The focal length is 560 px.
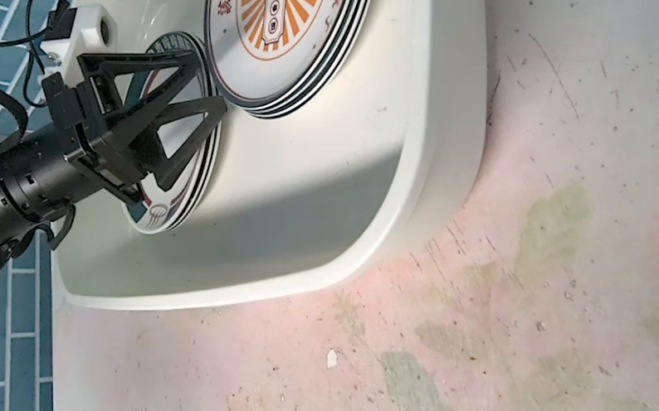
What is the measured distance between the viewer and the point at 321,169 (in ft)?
1.310

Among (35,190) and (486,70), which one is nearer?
(486,70)

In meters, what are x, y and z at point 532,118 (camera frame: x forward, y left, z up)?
(0.293, -0.102, 0.042)

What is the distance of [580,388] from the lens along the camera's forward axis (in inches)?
10.69

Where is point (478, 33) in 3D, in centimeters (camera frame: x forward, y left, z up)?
(28.0, -7.3, 8.0)

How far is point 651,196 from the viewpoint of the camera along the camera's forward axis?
25.4cm

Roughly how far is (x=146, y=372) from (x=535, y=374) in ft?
1.352

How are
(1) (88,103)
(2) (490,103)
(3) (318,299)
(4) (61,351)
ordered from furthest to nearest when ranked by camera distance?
1. (4) (61,351)
2. (3) (318,299)
3. (1) (88,103)
4. (2) (490,103)

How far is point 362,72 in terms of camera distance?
37.5 cm

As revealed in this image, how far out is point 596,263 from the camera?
269mm

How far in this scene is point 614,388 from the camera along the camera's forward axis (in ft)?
0.859

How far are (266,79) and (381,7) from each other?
0.098 m

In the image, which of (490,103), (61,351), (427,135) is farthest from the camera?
(61,351)

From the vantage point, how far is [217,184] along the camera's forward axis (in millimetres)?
492

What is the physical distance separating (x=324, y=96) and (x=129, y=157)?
14.5 cm

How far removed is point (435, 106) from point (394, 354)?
16.7 centimetres

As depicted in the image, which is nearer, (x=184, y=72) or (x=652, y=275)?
(x=652, y=275)

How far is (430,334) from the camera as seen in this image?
12.98 inches

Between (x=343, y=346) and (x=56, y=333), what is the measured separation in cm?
56.5

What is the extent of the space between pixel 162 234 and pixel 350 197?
0.252 meters

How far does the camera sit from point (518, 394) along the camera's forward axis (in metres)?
0.292

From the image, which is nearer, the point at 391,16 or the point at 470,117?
the point at 470,117

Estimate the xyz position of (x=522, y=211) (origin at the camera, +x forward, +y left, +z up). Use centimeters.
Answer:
(29.4, -9.6, -0.2)
